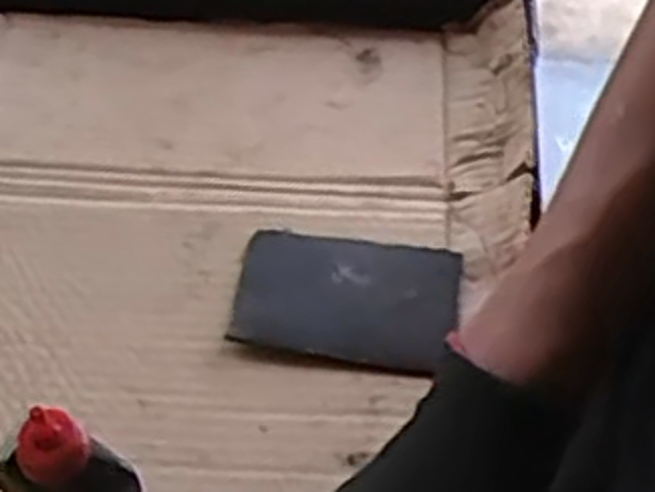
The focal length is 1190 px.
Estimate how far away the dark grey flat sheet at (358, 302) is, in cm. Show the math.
Endpoints: (235, 286), (457, 318)
True size: about 11.7 cm
Apparent size = sqrt((457 - 235)^2 + (318 - 286)^2) = 224 px
Depth = focal length * true size / apparent size = 1190 * 11.7 / 224 = 62.2 cm
